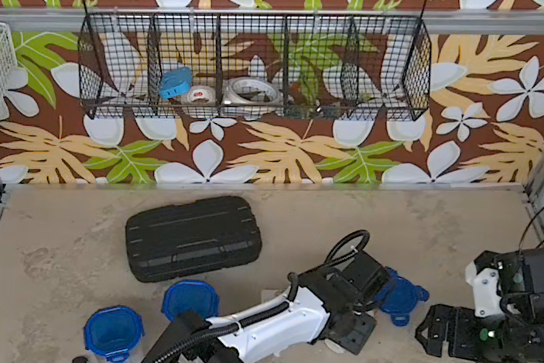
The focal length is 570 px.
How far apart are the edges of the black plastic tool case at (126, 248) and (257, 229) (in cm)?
25.0
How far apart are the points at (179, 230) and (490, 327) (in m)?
0.595
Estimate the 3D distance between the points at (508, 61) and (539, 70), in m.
0.070
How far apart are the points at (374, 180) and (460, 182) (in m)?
0.192
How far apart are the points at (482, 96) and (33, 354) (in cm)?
95.2
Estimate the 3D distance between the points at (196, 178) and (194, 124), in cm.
14.6
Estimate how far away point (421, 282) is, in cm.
108.0
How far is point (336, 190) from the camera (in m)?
1.249
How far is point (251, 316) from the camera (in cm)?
65.4
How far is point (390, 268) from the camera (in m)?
1.085
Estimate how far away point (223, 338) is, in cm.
61.2
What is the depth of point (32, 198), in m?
1.238
